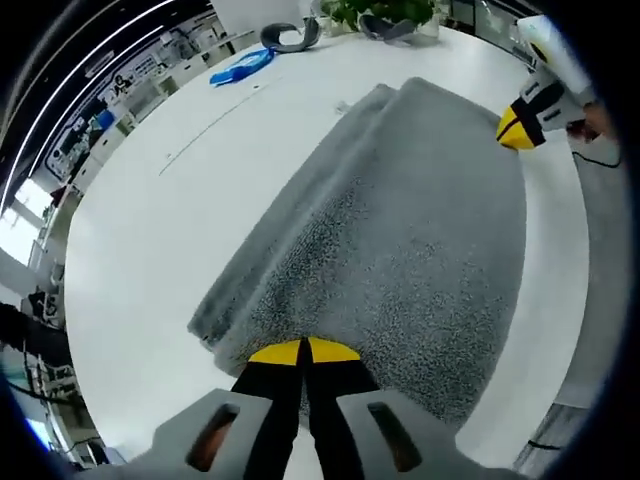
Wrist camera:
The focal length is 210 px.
Seen from the camera, the surface at (x=212, y=237) lies at a depth of 17.4cm.
The range from the camera to the white table seen at (x=150, y=220) is 21.3cm.
Of the surface at (x=407, y=290) and the surface at (x=152, y=125), the camera is closer to the surface at (x=407, y=290).
From the viewpoint of this photo, the grey towel seen at (x=400, y=230) is 12.7cm away.
Comparing the surface at (x=307, y=344) with the surface at (x=348, y=78), the nearer to the camera is the surface at (x=307, y=344).
The surface at (x=245, y=116) appears at a camera distance of 25.8cm.
From the lens, the surface at (x=166, y=92) is about 144.9cm away.
